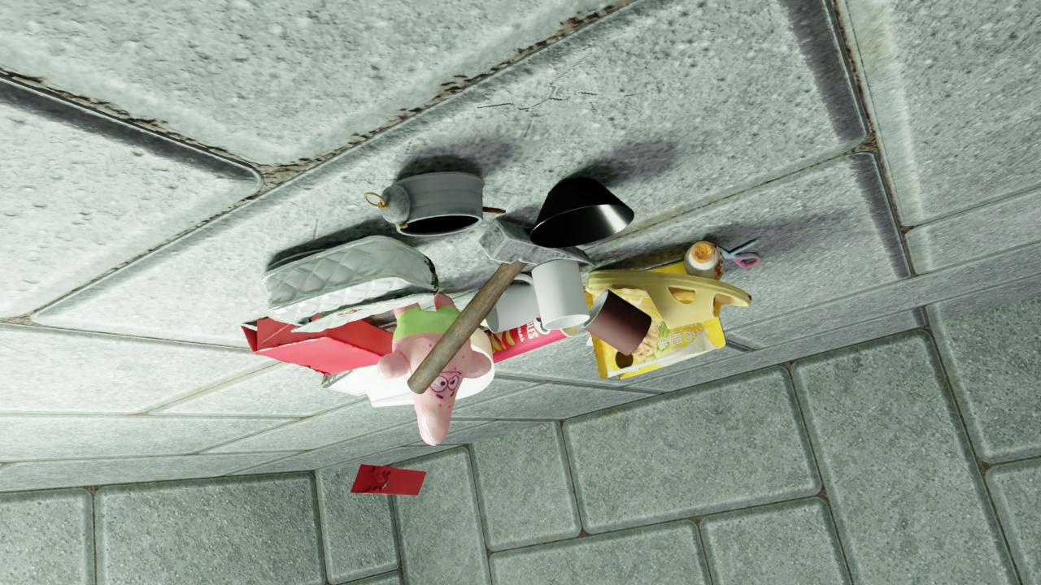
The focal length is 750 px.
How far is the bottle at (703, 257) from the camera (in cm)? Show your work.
Opposite edges: (684, 259), (723, 259)
Actual span ≈ 6.3 cm
Span in pixels = 723 - 684 = 39 px
Distance = focal length × actual span / span in pixels = 750 × 6.3 / 39 = 121.2 cm
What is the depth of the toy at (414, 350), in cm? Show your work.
Opposite edges: (412, 304), (488, 382)
Actual span ≈ 16.7 cm
Span in pixels = √((488 - 412)² + (382 - 304)²) = 109 px
Distance = focal length × actual span / span in pixels = 750 × 16.7 / 109 = 114.9 cm
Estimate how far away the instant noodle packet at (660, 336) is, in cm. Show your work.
Opposite edges: (596, 361), (718, 318)
Actual span ≈ 22.4 cm
Span in pixels = √((718 - 596)² + (361 - 318)²) = 129 px
Distance = focal length × actual span / span in pixels = 750 × 22.4 / 129 = 130.2 cm
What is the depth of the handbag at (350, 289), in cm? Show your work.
Opposite edges: (268, 310), (433, 264)
Actual span ≈ 21.5 cm
Span in pixels = √((433 - 268)² + (310 - 264)²) = 171 px
Distance = focal length × actual span / span in pixels = 750 × 21.5 / 171 = 94.3 cm
